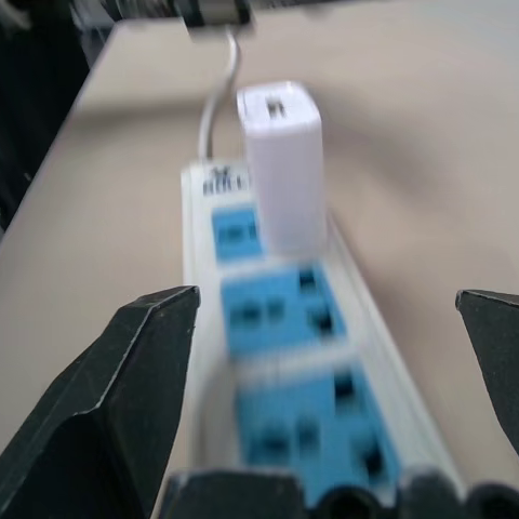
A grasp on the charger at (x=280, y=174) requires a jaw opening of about 24mm.
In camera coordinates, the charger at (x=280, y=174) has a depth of 134mm.
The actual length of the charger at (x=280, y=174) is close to 59mm.
